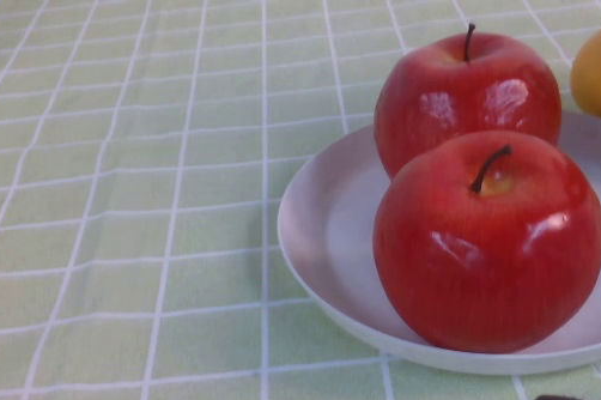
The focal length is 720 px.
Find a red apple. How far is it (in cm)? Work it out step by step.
Location: (489, 224)
Opposite edges: (388, 295), (592, 189)
Size in the image = √((592 - 388)² + (295 - 189)²) = 230 px
Actual size ≈ 7.7 cm
Depth = focal length · actual size / size in the image = 720 · 7.7 / 230 = 24.1 cm
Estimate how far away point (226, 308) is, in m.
0.32
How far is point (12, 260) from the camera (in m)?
0.36
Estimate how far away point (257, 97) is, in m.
0.46
